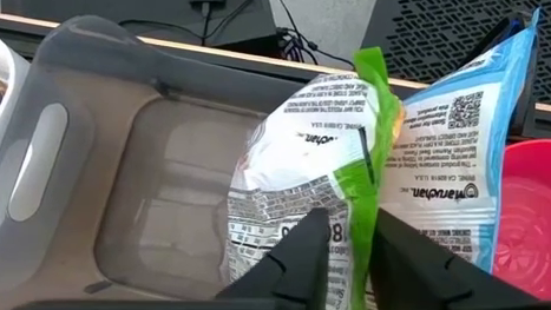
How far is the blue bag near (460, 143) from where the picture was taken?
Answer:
It's about 11.3 centimetres away.
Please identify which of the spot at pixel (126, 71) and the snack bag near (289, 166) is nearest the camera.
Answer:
The snack bag near (289, 166) is in front.
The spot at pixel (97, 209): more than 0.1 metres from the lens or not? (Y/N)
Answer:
Y
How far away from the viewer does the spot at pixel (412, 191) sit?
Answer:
Looks like 12.6 centimetres.
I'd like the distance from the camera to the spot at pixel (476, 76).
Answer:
The camera is 11.7 centimetres from the spot at pixel (476, 76).
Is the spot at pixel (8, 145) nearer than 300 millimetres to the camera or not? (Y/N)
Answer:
Y
